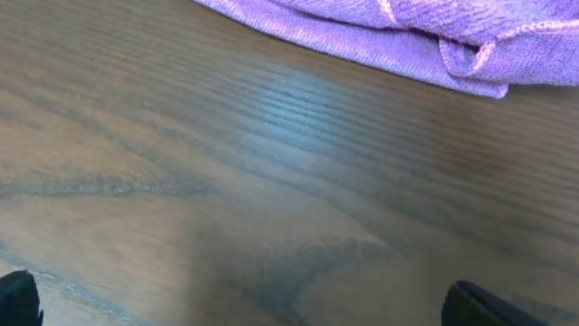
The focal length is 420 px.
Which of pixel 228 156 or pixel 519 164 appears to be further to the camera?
pixel 519 164

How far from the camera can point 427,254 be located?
0.611 ft

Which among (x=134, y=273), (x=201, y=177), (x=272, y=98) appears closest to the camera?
(x=134, y=273)

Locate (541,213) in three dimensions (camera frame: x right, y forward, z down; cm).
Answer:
(11.3, 20.4, 2.3)

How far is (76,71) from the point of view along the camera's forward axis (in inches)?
7.70

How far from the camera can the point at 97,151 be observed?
7.11 inches

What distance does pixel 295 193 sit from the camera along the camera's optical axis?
18.8 cm

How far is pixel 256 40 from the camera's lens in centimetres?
22.0

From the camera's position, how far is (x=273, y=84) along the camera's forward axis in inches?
8.27

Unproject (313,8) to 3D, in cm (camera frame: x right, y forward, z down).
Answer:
(1.1, 20.4, -7.5)

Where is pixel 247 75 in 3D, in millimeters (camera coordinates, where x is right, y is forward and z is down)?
(-22, 210, -44)

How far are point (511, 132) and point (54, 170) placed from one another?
0.22m

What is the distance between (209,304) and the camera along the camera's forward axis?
0.534ft

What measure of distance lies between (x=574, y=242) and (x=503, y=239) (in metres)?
0.03

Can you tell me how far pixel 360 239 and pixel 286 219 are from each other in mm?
33

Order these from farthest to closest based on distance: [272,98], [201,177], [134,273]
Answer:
[272,98], [201,177], [134,273]

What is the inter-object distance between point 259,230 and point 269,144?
41 mm

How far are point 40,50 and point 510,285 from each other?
0.24m

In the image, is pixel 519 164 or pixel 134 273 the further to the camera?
pixel 519 164

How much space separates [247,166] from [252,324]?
0.219ft

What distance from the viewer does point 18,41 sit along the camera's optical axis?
197mm

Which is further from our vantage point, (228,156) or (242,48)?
(242,48)

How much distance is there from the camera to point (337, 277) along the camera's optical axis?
0.18 metres
